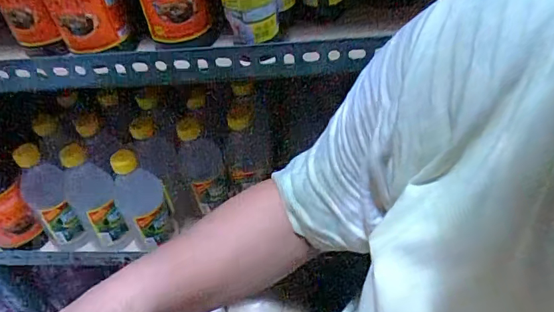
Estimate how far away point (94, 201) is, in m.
0.578
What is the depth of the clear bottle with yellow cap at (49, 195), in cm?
61.0
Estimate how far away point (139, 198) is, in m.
0.569
